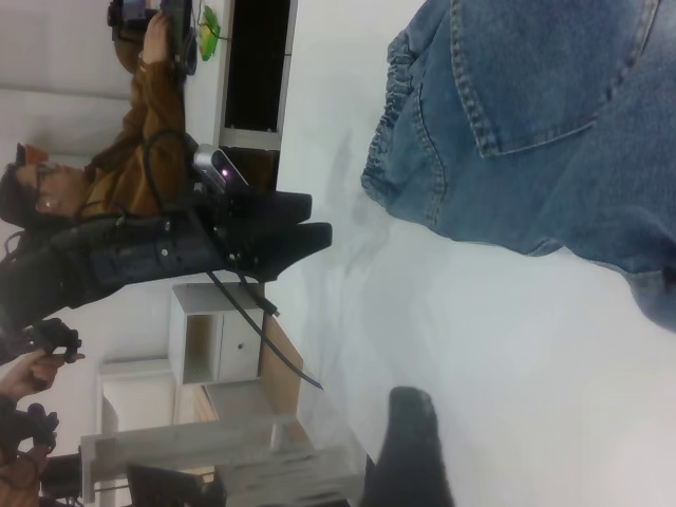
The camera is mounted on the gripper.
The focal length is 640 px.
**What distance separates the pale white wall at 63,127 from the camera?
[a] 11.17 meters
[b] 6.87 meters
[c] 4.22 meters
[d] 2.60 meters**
d

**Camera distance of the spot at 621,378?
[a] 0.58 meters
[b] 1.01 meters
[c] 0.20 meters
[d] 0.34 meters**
d

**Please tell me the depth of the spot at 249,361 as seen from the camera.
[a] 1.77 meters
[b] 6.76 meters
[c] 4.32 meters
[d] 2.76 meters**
d

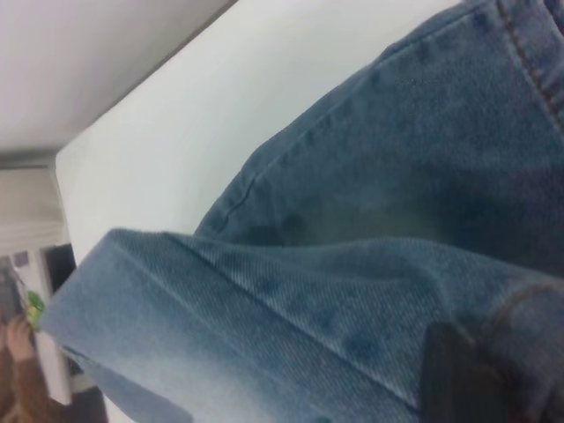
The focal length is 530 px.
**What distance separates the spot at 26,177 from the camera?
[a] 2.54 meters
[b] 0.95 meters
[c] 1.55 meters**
b

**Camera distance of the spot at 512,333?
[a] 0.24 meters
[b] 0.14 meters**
b

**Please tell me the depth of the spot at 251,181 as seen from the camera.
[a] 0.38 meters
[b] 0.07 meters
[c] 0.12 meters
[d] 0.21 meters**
a

